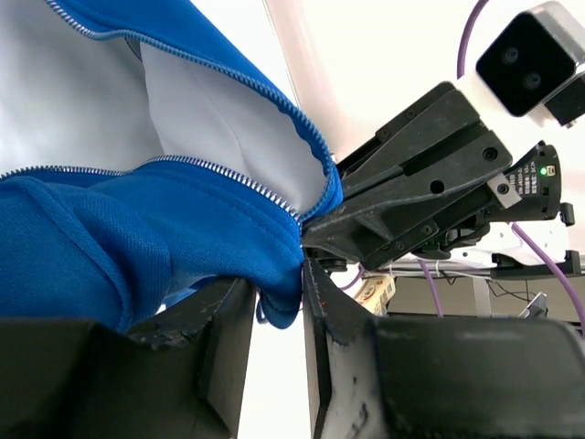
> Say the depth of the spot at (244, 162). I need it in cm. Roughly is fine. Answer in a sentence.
The z-distance from the camera to the spot at (244, 162) is 15 centimeters.
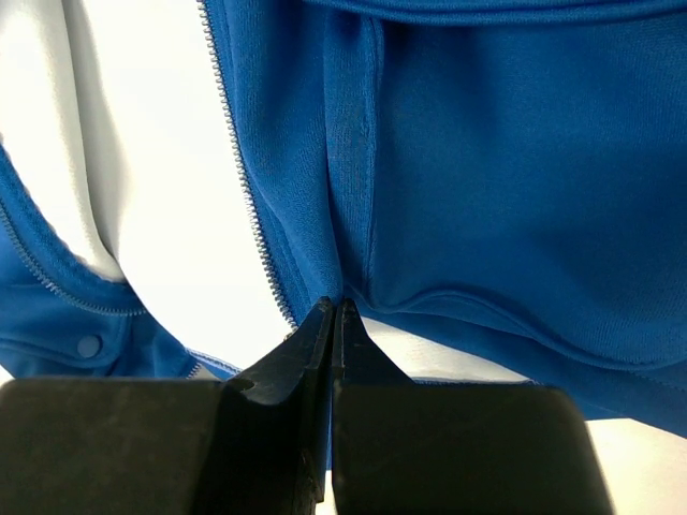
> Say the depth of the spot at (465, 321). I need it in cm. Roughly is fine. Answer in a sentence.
The z-distance from the camera to the spot at (465, 321) is 18 centimeters.
